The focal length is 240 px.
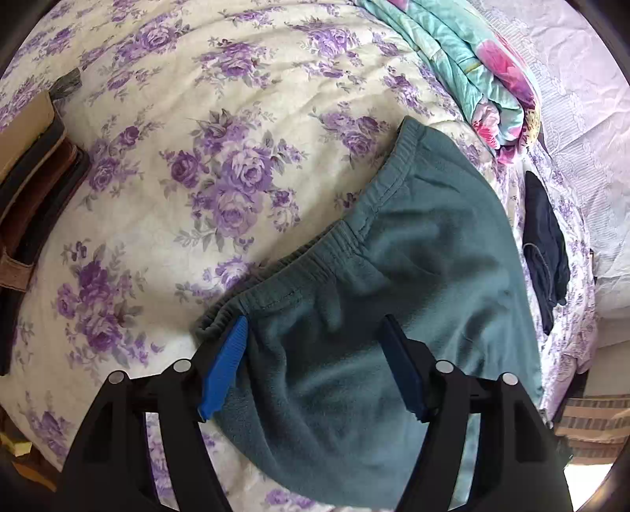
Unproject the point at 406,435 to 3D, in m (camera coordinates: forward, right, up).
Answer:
(0.128, 0.066, -0.123)

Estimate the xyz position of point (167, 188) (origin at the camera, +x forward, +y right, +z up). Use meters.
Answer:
(0.097, -0.068, 0.033)

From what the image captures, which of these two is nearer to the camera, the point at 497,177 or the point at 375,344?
the point at 375,344

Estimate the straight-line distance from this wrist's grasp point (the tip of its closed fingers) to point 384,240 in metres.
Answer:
0.062

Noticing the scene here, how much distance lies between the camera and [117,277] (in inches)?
3.30

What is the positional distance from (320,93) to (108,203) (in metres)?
0.146

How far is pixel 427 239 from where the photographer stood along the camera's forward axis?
149mm

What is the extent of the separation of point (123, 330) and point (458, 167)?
24.6 cm

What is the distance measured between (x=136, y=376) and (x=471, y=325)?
0.234 m

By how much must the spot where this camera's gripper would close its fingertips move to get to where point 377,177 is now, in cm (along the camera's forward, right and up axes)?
(0.6, 4.0, 8.4)

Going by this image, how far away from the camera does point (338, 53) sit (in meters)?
0.149

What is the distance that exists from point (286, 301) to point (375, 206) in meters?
0.074

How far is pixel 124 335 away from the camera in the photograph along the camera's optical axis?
0.082 meters

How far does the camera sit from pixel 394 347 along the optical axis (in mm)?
94

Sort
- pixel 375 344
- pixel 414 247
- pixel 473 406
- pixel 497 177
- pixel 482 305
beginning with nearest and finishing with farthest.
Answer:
pixel 473 406 → pixel 375 344 → pixel 414 247 → pixel 482 305 → pixel 497 177

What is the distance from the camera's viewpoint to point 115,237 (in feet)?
0.278

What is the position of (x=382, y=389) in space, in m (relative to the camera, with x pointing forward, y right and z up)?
(0.124, 0.041, -0.076)

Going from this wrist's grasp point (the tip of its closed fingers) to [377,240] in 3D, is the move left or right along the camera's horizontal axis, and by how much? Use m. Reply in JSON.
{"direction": "right", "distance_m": 0.037}

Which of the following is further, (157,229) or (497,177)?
(497,177)

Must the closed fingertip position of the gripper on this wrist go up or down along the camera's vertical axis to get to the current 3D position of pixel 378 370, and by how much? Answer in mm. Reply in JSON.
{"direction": "down", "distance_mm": 28}

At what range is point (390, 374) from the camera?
0.126 meters

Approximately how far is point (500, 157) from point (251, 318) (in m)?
0.351

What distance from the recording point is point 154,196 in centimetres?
9.4

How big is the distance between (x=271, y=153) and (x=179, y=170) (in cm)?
5.0

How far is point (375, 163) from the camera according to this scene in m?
0.151

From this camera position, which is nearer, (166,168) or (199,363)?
(199,363)

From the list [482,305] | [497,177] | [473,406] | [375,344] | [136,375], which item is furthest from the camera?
[497,177]
